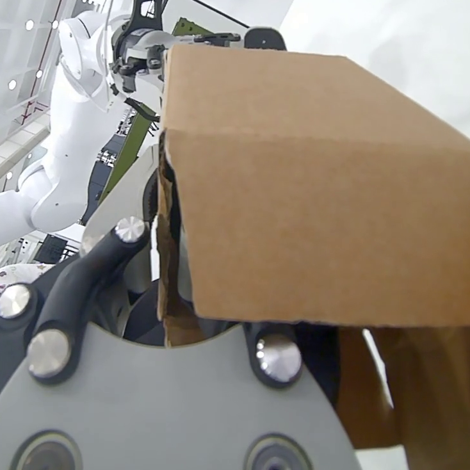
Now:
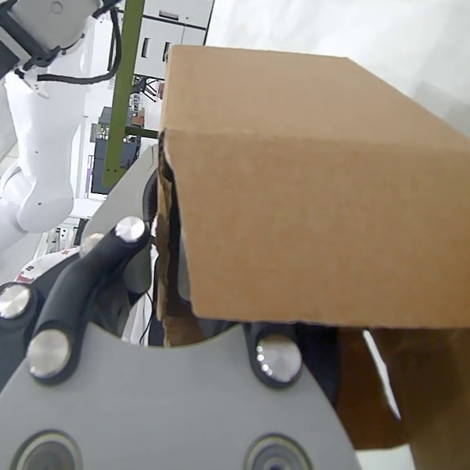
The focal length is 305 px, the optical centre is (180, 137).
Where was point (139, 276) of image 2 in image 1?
on the gripper
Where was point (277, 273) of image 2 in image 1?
moved
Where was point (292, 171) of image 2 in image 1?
moved
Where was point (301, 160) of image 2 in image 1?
moved
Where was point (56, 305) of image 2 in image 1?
on the gripper
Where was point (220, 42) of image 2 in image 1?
hidden
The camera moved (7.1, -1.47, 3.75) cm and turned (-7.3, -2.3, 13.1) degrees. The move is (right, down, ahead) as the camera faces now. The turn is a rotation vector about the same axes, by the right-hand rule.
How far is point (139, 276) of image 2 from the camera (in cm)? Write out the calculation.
Same point in image 1: it moves with the camera, so can't triangulate
Depth by eye ~ 8.1 cm
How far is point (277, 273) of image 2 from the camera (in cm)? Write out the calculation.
Same point in image 1: it moved, so can't triangulate
Depth by eye ~ 6.1 cm
